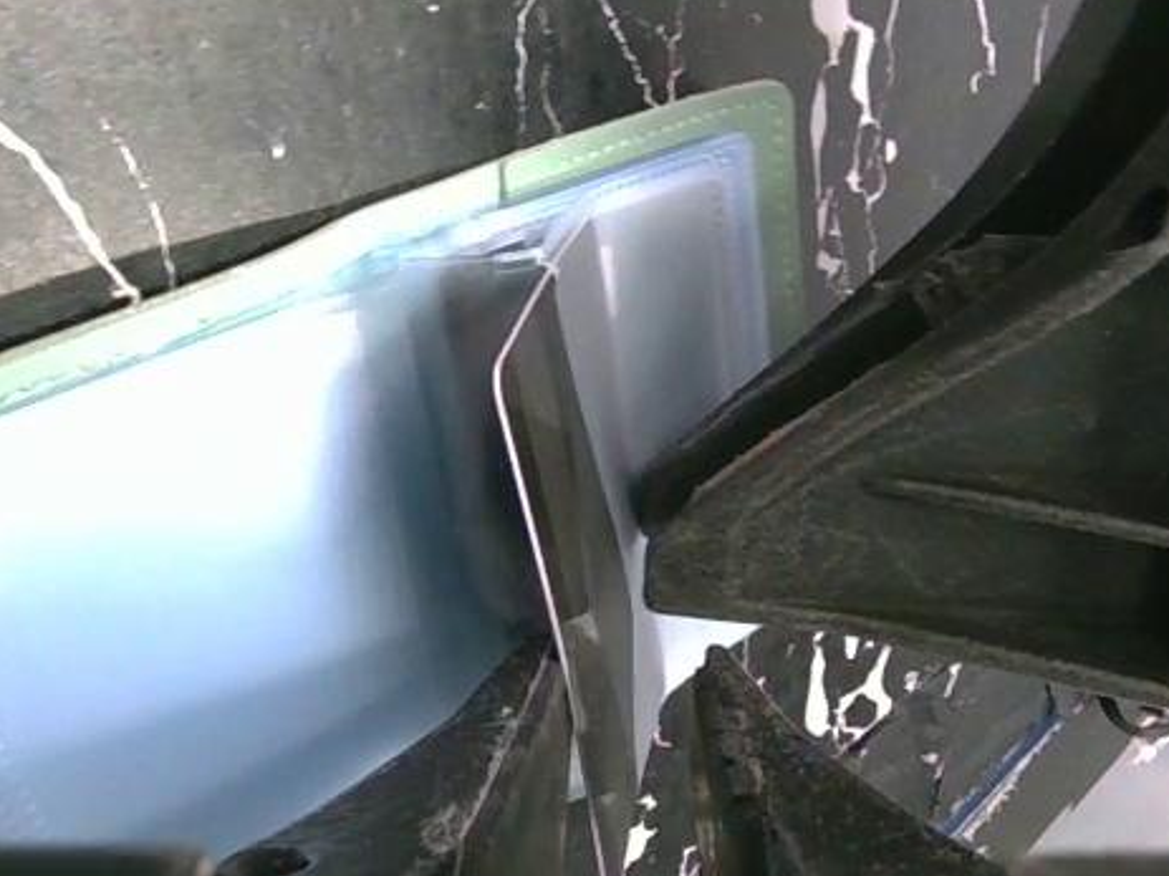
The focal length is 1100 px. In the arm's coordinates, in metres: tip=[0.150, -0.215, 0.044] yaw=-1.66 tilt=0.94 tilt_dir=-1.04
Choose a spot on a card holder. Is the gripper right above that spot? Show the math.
Card holder: at (84, 599)
Spot straight below the gripper: (510, 602)
Gap right in the image ~ -0.057 m
Gap up in the image ~ 0.019 m
Image right, in the arm's axes = (cos(yaw), sin(yaw)) = (cos(-1.66), sin(-1.66)) = (-0.089, -0.996)
Image up, in the arm's axes = (-sin(yaw), cos(yaw)) = (0.996, -0.089)
Move = gap right * image right + gap up * image up = -0.057 * (-0.089, -0.996) + 0.019 * (0.996, -0.089) = (0.024, 0.055) m
New position = tip + move = (0.150, -0.215) + (0.024, 0.055) = (0.174, -0.160) m
Distance to move = sqrt(0.024**2 + 0.055**2) = 0.060 m
Lined up (within 0.02 m)? 0.060 >= 0.02, so no
